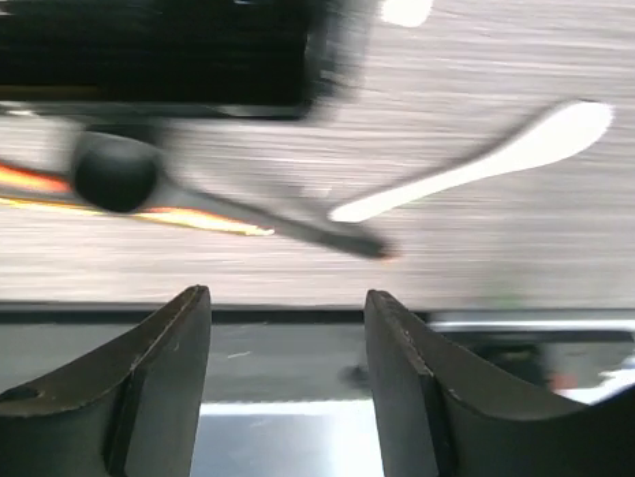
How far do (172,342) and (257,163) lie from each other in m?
0.15

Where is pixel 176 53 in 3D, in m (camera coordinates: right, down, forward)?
(-0.048, -0.063, 0.179)

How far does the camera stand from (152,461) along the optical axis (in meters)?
0.09

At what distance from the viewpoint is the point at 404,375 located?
94 millimetres

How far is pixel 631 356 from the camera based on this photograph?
0.41m

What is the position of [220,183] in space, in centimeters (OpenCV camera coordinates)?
(-4.7, -2.6, 25.4)

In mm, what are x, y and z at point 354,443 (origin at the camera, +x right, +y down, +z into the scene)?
(34, 190, 498)

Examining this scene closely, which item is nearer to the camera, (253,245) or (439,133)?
(439,133)

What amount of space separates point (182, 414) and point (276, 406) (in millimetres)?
333

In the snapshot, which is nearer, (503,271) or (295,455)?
(503,271)

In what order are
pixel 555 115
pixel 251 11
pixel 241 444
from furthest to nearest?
pixel 241 444 → pixel 555 115 → pixel 251 11

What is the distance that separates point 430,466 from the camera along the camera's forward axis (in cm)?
7.7

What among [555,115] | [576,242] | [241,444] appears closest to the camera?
[555,115]

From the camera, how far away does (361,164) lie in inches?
9.98

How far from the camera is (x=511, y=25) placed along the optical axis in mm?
207

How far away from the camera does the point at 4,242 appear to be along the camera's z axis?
0.890ft

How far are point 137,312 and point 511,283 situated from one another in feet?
0.76

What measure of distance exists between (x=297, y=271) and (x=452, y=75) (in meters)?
0.14

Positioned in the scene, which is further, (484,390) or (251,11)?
(251,11)

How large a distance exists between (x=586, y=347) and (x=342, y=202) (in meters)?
0.24

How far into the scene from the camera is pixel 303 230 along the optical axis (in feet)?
0.92

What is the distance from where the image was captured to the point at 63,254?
28.1cm

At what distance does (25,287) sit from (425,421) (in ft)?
0.94
